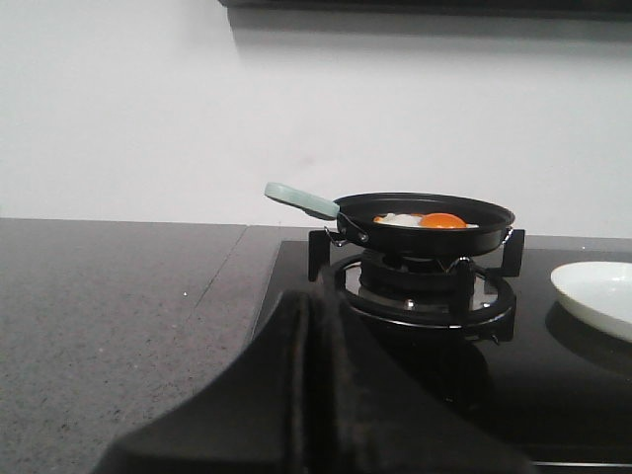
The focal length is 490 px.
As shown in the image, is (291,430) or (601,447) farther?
(601,447)

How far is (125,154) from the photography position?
729 millimetres

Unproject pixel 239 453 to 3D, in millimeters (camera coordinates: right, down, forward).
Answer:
(-8, 25, 53)

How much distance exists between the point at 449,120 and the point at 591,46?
8.55 inches

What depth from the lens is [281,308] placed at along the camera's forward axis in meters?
0.113

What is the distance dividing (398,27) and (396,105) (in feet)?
0.347

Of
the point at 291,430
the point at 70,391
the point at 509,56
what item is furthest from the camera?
the point at 509,56

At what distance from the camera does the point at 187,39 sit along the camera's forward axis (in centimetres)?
68.6

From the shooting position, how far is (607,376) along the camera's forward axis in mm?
338

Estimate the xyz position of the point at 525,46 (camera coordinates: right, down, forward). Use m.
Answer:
(0.295, -0.240, 0.693)

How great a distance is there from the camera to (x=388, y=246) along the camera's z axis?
0.389 m

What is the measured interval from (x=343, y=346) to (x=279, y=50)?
65.8 cm

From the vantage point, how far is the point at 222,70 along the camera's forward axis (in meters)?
0.698

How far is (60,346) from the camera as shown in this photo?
14.60 inches

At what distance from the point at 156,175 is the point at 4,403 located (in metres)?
0.475

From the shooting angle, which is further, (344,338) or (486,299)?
(486,299)

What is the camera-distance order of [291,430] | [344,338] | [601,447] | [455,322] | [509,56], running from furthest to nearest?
[509,56]
[455,322]
[601,447]
[344,338]
[291,430]

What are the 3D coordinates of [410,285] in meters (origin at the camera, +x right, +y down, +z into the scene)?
(0.082, 0.061, 0.428)

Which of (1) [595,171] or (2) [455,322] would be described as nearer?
(2) [455,322]

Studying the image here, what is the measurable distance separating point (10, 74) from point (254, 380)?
78.8 cm

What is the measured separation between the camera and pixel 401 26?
0.684 meters

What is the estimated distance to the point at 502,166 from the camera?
734 millimetres

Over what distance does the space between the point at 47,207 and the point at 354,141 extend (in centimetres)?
47.7
